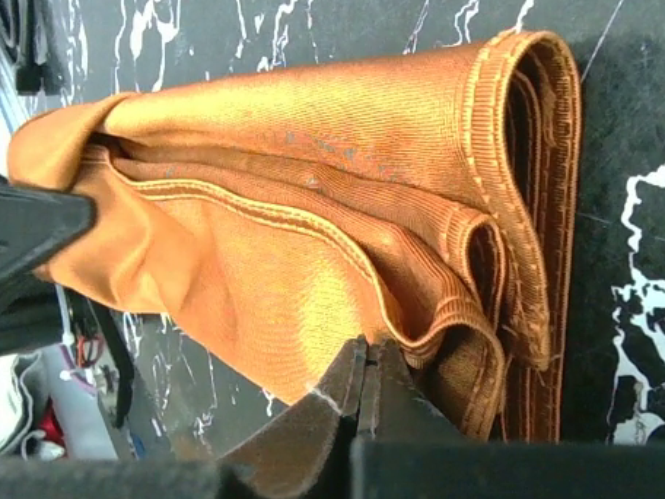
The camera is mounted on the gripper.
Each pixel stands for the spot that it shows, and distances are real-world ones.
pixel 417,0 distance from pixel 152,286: 15.2 cm.
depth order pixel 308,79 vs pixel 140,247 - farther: Pixel 140,247.
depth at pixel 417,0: 12.9 cm.
